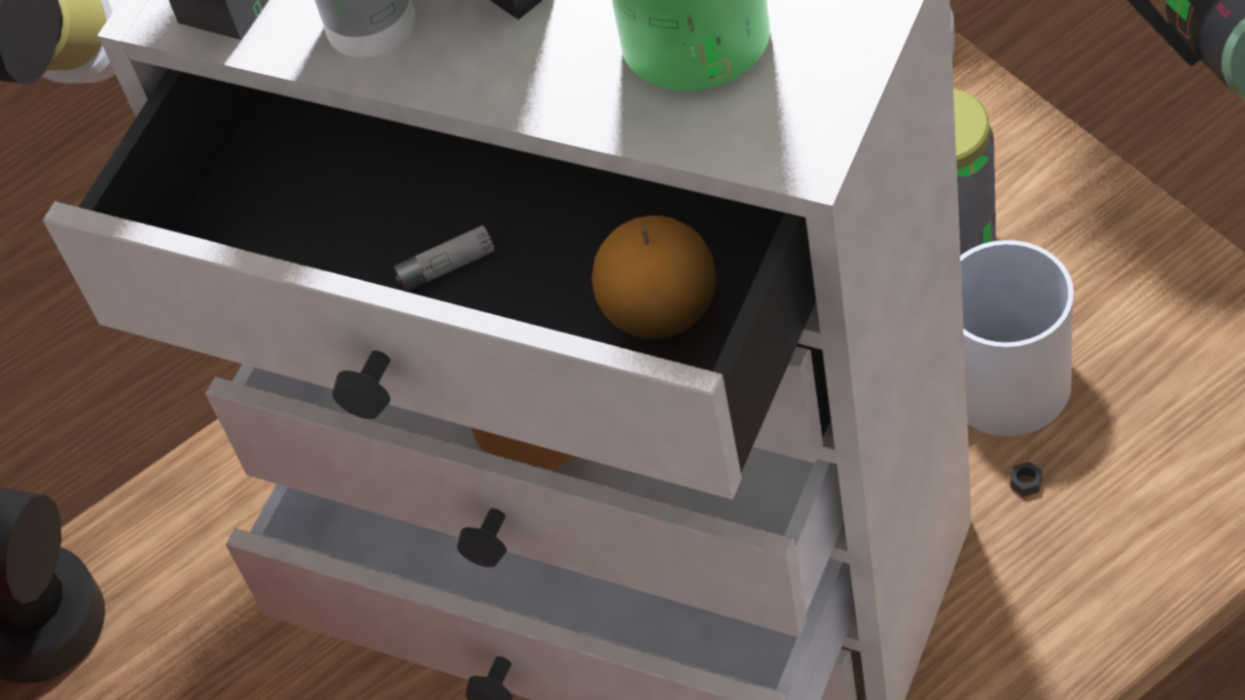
Depth of the mug at pixel (1015,311) minus depth of the battery at pixel (444,259)? Tell me briefly.
Roughly 0.44 m.
What is the distance between the camera and the nut at pixel (1026,471)? Tell me briefly.
The nut at pixel (1026,471) sits about 1.60 m away.
How far is the battery at pixel (444,259) located from the mug at pixel (1015,311)? Tell me briefly.
0.57 m or so.
Range to the point at (1037,372)? Tell me briefly.
I'd estimate 1.57 m.
Given the point at (138,697) and the point at (253,10), return the one closer to the camera. Tell me briefly.
The point at (253,10) is closer to the camera.
Is the camera closer to the point at (59,647) than to the point at (881,55)? Return a boolean.
False
Checking: how far is the point at (646,220) from my camera right now? Tell me briefly.
Around 1.15 m.
